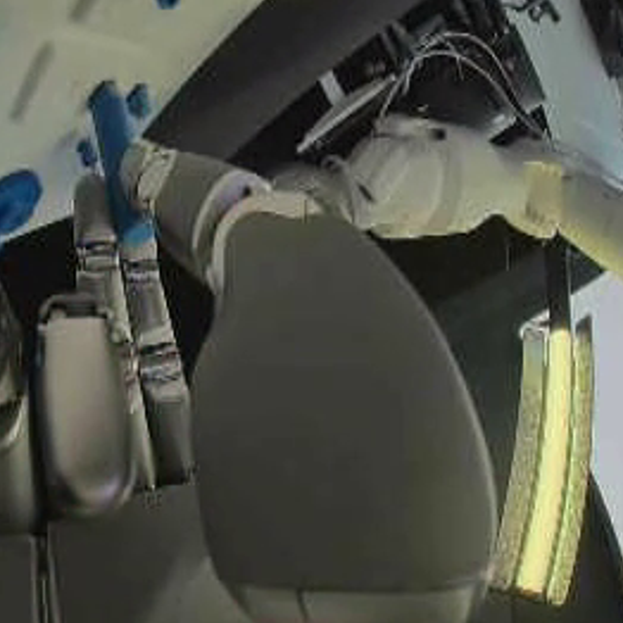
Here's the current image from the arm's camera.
> what depth is the rod at (x=112, y=141) at
Not visible? Then just say 'absent'.
I'd estimate 0.146 metres.
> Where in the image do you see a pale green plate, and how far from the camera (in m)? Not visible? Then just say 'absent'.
absent
